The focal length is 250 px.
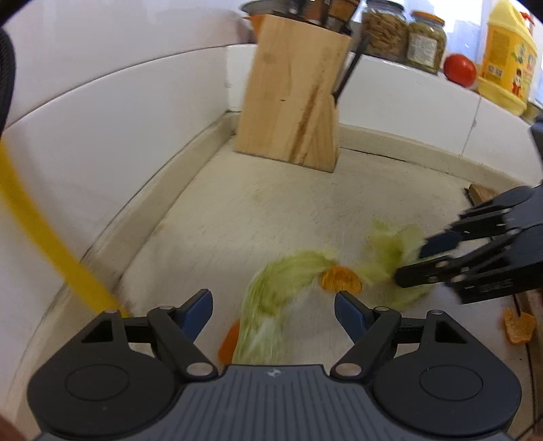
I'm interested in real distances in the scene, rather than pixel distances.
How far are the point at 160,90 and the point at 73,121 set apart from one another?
12.1 cm

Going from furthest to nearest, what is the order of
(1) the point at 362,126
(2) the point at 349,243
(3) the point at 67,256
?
(1) the point at 362,126 → (2) the point at 349,243 → (3) the point at 67,256

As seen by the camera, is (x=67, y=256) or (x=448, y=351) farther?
(x=67, y=256)

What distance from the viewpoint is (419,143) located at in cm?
36.8

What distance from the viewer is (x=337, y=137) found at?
344mm

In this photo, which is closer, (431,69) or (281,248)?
(281,248)

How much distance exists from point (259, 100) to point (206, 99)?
0.086 metres

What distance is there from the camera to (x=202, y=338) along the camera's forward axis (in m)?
0.172

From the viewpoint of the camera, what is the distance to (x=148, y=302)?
190mm

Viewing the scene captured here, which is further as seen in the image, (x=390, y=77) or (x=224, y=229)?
(x=390, y=77)

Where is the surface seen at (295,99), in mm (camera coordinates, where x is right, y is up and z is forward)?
(28, 172, 288)

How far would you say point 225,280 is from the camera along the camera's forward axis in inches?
8.30

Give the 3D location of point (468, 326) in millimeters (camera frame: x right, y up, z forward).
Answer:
(185, -88, 173)

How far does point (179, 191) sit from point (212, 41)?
0.776ft

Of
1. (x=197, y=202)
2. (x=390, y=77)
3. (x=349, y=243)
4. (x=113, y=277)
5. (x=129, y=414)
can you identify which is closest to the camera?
(x=129, y=414)

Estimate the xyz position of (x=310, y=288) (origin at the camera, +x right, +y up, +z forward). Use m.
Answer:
(0.031, -0.046, 0.208)

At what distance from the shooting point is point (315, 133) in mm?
312

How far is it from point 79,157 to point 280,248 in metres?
0.199

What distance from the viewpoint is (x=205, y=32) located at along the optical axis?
0.849ft

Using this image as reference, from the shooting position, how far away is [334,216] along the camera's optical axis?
10.85 inches

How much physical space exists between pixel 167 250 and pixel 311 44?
281 mm

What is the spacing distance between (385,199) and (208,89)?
0.981 feet

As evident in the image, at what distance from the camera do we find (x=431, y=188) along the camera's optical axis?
0.336m
